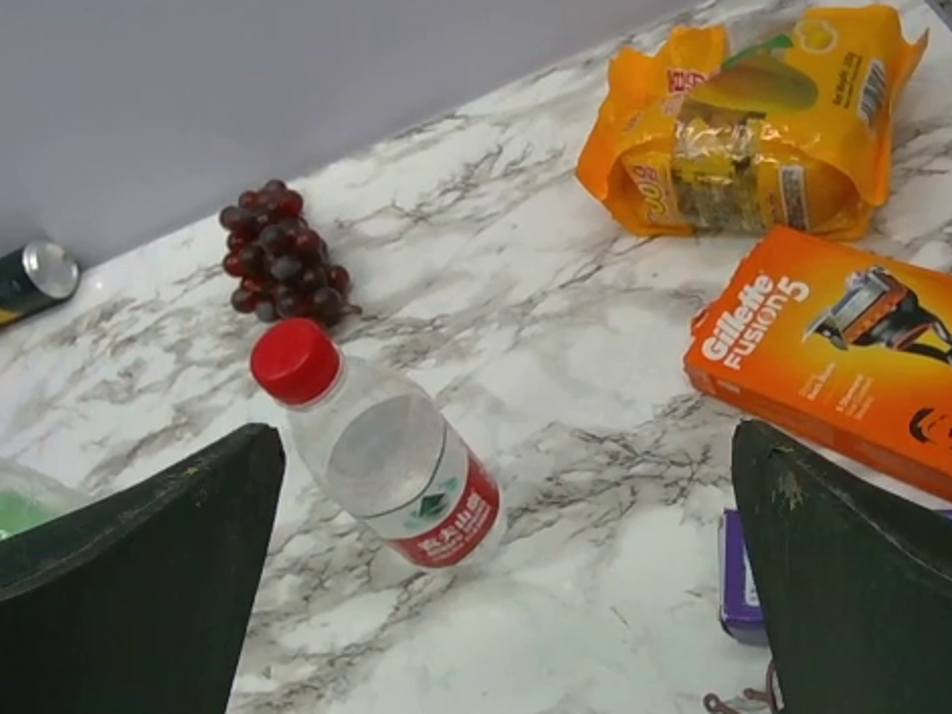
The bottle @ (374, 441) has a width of 6.1 cm.
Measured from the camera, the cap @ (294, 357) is 30.2 cm away.
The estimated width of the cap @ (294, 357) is 3.3 cm.
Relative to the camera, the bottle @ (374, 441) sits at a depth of 33.5 cm.
